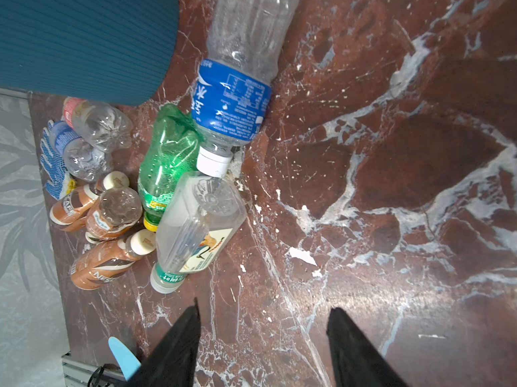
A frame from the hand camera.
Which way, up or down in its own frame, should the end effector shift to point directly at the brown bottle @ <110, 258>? Shift down.
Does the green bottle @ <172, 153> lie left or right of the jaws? Easy: left.
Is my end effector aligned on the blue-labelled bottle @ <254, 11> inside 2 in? no
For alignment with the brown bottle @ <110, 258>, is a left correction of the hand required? yes
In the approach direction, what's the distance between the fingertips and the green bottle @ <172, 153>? Something like 14.8 cm.
